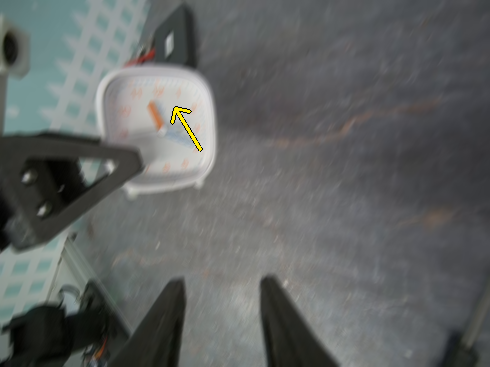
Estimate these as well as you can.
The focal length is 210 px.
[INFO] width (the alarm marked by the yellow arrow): 3.9 inches
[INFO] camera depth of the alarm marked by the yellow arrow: 7.3 inches
